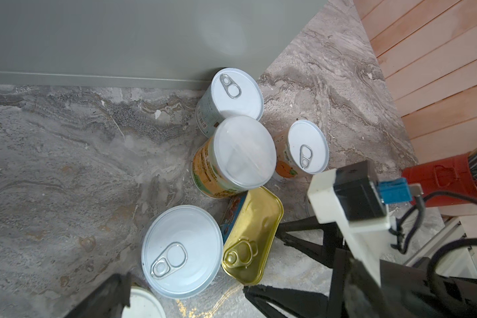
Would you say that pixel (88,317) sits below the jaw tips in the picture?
Yes.

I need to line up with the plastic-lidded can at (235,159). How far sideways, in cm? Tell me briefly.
Best guess: 0.3 cm to the right.

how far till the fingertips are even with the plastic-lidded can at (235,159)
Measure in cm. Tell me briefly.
About 13.9 cm along the axis.

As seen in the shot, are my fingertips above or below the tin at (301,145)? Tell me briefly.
In the shot, the fingertips are below the tin at (301,145).

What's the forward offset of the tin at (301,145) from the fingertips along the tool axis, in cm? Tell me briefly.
The tin at (301,145) is 21.9 cm ahead.

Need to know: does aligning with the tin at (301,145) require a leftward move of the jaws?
No

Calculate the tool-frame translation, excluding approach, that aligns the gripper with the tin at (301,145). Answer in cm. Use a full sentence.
The gripper should go 9.7 cm to the right and 4.0 cm down.

